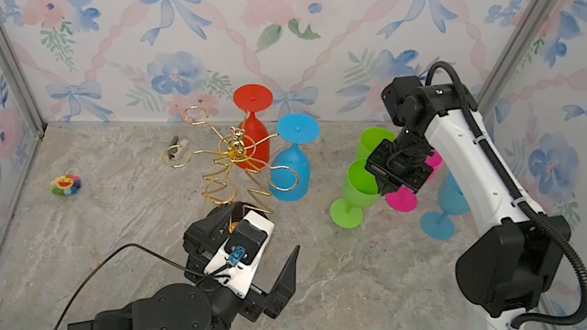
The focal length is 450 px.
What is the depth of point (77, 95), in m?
1.200
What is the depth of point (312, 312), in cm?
91.0
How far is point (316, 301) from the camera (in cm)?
92.1
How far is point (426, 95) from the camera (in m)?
0.644
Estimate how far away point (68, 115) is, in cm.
125.2
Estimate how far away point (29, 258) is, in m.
0.983
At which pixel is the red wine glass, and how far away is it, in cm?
(251, 99), 85.4 cm
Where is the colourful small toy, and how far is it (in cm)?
(65, 185), 108.6 cm
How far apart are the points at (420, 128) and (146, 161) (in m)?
0.697
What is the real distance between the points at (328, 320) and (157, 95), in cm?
69.8
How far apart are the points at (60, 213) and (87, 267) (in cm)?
16.6
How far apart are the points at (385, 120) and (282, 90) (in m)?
0.322
